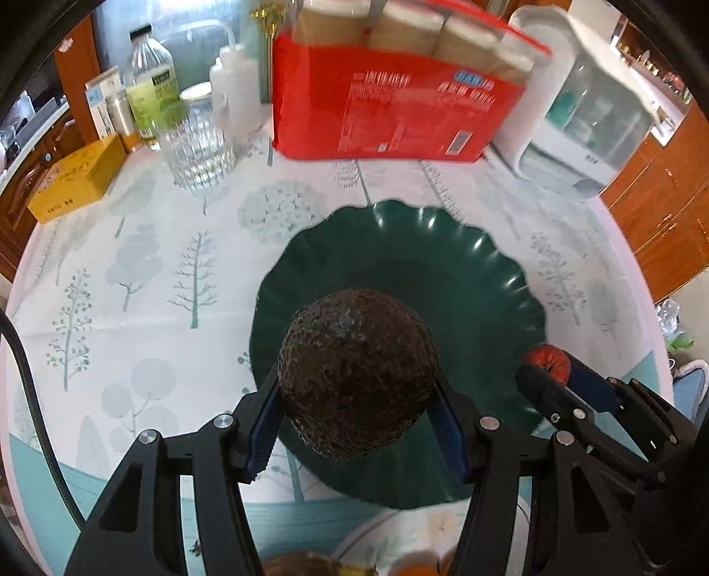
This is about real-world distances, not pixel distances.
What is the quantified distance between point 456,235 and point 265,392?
0.213 metres

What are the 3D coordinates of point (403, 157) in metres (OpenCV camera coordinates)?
(0.062, -0.176, 0.300)

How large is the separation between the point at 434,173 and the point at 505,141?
16.1cm

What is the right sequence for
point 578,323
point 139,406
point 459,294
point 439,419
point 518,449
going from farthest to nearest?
point 578,323 → point 459,294 → point 139,406 → point 439,419 → point 518,449

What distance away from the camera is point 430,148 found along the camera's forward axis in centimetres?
28.9

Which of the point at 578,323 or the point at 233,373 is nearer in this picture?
the point at 233,373

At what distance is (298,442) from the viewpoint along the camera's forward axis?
14.5cm

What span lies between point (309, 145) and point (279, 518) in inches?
13.26

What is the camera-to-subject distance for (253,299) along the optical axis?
204 millimetres

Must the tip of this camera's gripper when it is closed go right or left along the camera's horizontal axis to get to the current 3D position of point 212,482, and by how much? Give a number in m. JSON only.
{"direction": "left", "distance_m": 0.034}

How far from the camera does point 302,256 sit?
20.0cm

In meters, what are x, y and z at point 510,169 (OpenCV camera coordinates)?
(0.252, -0.210, 0.346)

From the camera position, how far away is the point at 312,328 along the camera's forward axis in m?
0.086

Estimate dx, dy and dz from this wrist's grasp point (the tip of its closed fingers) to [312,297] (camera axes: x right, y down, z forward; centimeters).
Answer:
(-2.9, -3.7, 6.8)

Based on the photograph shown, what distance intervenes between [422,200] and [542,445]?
0.266m

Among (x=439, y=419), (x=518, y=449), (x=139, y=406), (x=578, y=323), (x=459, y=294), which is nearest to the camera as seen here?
(x=518, y=449)

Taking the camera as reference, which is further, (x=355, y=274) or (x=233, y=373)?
(x=355, y=274)

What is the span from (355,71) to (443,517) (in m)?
0.368

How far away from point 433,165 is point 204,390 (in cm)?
35.1

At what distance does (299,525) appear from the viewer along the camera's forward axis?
13.8cm

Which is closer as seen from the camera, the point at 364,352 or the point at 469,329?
the point at 364,352

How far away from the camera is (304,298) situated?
0.637 ft

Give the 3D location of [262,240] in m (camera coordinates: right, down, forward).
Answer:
(-0.080, -0.052, 0.228)

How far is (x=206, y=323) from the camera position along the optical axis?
190 millimetres

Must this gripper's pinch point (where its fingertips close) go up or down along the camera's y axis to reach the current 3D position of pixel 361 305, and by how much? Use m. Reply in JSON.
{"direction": "up", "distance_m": 0.033}

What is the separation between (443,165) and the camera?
0.315 meters

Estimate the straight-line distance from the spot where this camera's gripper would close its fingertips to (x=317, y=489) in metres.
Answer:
0.099
